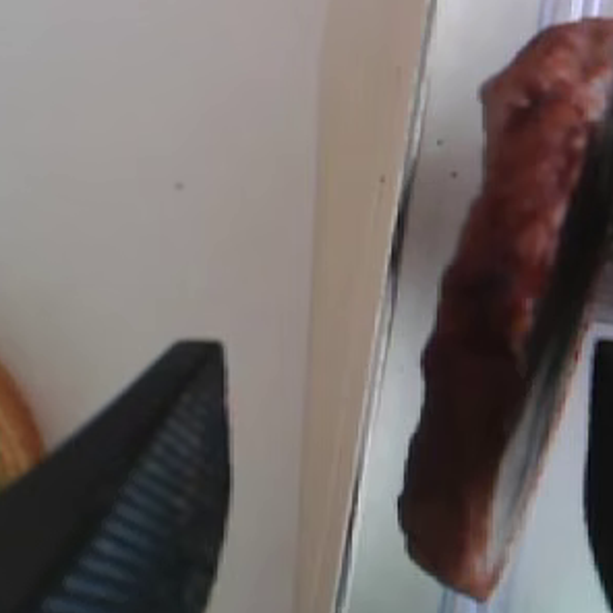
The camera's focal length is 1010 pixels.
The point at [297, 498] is 0.000 meters above the tabletop.
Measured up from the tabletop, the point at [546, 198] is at 0.088 meters.
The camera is 0.206 meters above the tabletop.
